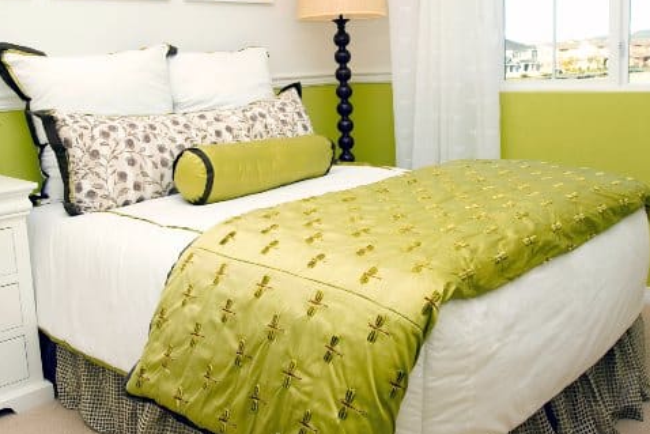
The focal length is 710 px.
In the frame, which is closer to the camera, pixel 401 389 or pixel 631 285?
pixel 401 389

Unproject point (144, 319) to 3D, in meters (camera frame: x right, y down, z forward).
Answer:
(-0.48, 0.27, 1.87)

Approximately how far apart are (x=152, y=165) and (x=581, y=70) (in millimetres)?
1990

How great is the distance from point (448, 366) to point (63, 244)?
1307 millimetres

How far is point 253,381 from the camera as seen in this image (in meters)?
1.49

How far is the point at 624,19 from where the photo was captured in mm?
3075

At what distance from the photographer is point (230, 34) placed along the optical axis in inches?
133

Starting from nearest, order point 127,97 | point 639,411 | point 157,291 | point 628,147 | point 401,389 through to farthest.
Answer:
point 401,389 → point 157,291 → point 639,411 → point 127,97 → point 628,147

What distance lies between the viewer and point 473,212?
6.20ft

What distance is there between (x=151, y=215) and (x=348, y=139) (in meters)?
1.78

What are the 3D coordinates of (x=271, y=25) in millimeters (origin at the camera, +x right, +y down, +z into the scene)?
(-279, -987, 3583)

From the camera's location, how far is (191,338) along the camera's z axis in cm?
162

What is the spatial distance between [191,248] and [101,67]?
1.13m

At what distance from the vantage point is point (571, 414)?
1.98m

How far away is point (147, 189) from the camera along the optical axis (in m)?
2.38

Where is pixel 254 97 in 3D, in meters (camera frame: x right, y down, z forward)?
(-0.31, -0.52, 3.06)

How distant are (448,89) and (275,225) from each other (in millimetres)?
1845

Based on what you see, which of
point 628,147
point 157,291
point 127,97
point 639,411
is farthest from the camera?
point 628,147

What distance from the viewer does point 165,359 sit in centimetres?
166

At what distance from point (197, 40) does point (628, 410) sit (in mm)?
2266

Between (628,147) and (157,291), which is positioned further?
(628,147)

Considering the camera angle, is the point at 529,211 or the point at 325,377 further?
the point at 529,211

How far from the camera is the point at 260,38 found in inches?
139
